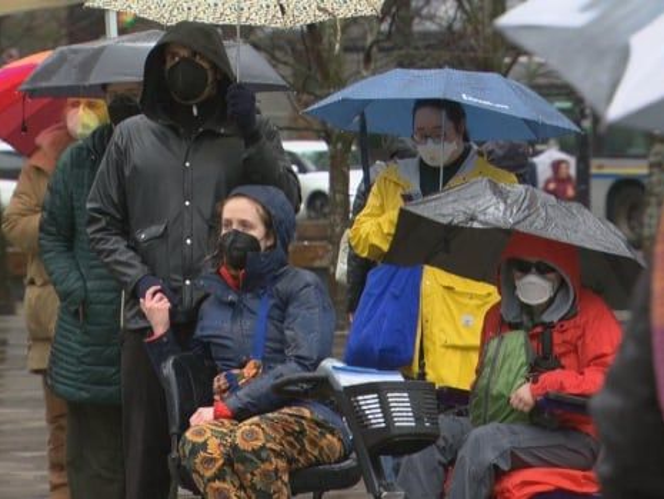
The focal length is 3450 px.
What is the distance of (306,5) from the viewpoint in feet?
43.7

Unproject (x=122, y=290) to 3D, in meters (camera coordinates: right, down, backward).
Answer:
(-0.78, 0.15, -12.76)

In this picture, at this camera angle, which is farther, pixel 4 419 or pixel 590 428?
pixel 4 419

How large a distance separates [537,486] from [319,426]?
49.6 inches

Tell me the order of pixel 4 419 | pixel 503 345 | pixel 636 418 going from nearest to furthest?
pixel 636 418 → pixel 503 345 → pixel 4 419

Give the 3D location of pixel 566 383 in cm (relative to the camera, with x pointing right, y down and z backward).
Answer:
(66, 38, -974)

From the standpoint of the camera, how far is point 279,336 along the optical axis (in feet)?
36.6

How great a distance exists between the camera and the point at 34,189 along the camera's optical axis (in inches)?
556

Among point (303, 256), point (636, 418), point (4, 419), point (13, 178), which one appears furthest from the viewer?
point (13, 178)

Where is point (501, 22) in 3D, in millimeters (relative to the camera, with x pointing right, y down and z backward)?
(286, -382, -5800)

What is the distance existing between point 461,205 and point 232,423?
40.0 inches

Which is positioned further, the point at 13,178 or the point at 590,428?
the point at 13,178

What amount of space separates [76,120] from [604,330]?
449cm

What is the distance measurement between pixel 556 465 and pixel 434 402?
607 mm

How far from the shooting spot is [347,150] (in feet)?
91.5

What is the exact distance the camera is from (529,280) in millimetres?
10072

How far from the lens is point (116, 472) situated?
13.3 m

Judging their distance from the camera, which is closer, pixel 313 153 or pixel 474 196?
pixel 474 196

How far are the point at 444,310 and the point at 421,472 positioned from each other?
6.51ft

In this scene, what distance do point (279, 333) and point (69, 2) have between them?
13.3 feet

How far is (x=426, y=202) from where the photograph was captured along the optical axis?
10469 mm

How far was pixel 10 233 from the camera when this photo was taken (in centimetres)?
1416

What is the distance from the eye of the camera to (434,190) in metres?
13.2
